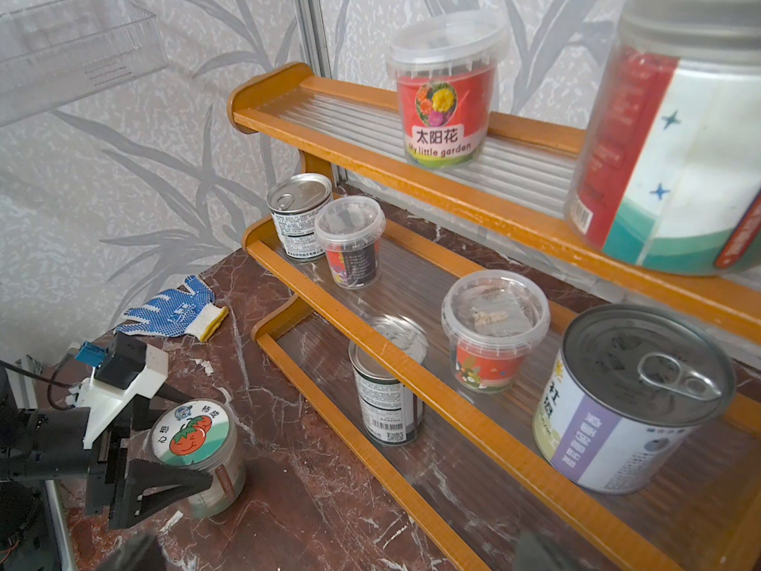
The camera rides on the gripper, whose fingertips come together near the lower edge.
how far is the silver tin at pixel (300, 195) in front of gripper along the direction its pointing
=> Approx. 378 mm.
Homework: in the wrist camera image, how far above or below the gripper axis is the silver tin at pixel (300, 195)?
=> Estimate: 31 mm up.
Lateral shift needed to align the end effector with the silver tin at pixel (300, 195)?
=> 46 mm to the left.
